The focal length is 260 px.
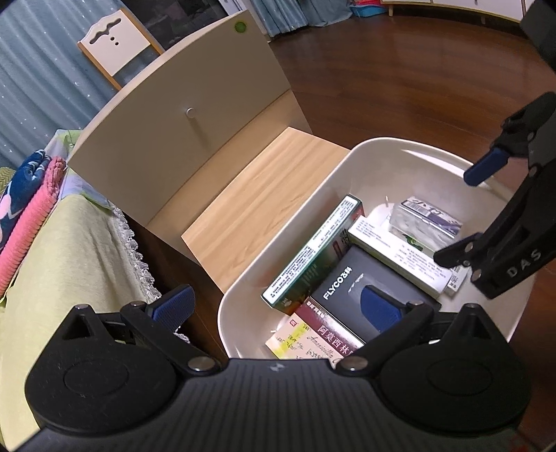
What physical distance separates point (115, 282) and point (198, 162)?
0.282 m

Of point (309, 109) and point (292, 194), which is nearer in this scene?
point (292, 194)

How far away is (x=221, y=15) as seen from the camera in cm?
161.4

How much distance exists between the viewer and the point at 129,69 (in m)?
1.172

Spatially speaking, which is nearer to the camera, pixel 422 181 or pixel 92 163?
pixel 422 181

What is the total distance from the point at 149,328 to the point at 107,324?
2.2 cm

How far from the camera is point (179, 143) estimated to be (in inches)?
15.51

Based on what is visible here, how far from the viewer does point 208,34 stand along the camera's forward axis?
32.3cm

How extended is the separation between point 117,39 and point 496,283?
1798 mm

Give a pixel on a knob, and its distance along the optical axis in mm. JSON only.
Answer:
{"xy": [190, 113], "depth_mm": 377}

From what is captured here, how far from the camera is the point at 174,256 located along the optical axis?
783 mm

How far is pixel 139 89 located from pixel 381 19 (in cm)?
178.0

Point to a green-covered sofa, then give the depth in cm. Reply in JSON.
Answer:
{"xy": [70, 250], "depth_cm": 35.9}

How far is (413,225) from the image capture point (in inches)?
10.27

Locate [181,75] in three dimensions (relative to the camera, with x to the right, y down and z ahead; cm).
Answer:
(-15.1, -23.4, 33.6)

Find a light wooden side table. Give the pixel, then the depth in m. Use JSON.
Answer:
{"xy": [257, 216], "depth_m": 0.427}

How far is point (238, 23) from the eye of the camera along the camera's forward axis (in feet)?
1.103

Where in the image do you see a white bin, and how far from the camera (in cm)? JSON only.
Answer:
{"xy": [243, 289], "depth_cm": 24.7}

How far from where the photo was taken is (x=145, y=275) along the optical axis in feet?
1.877

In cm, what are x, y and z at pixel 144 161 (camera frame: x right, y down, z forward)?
(-21.5, -10.4, 37.0)

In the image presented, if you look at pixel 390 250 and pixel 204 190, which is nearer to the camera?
pixel 390 250

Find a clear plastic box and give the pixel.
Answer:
[431,216]
